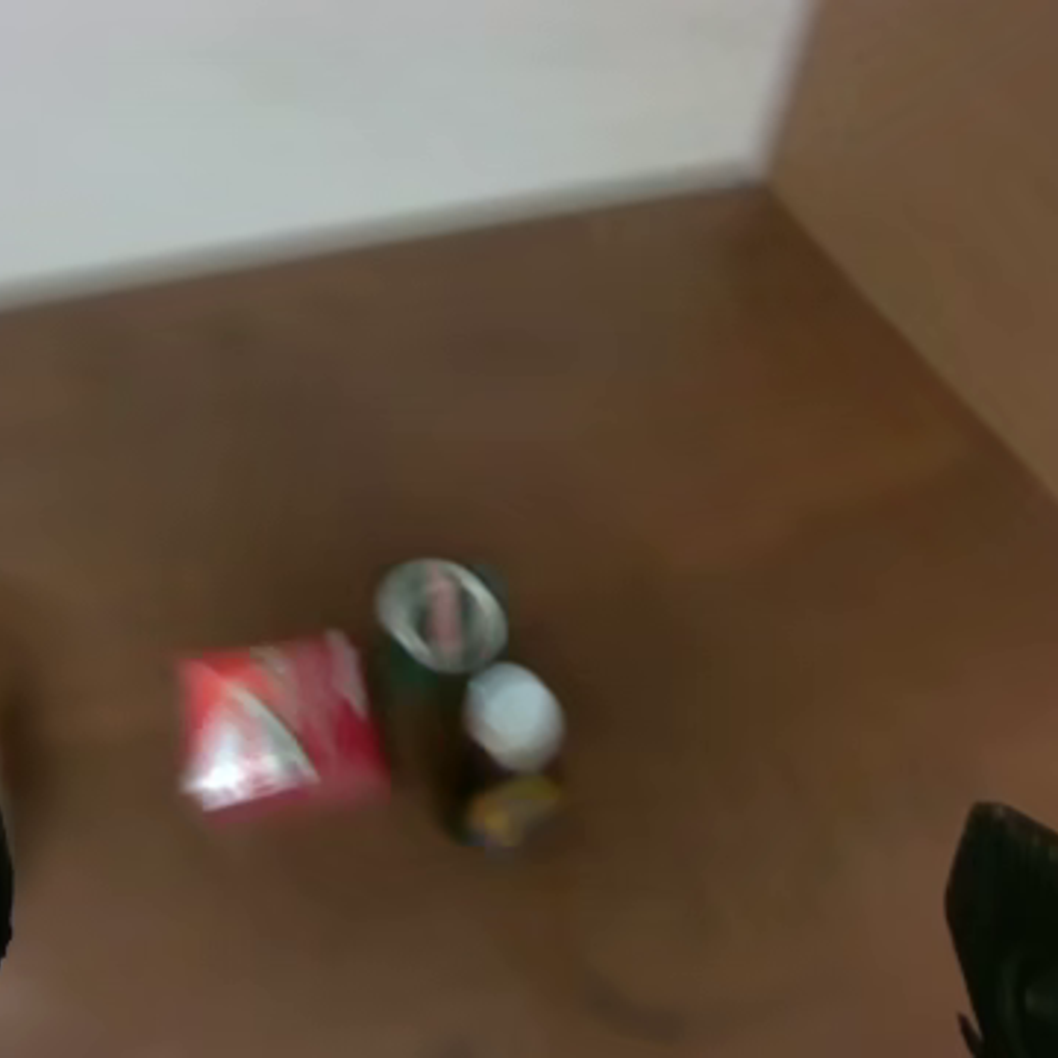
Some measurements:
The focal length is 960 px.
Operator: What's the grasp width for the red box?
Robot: 8.4 cm
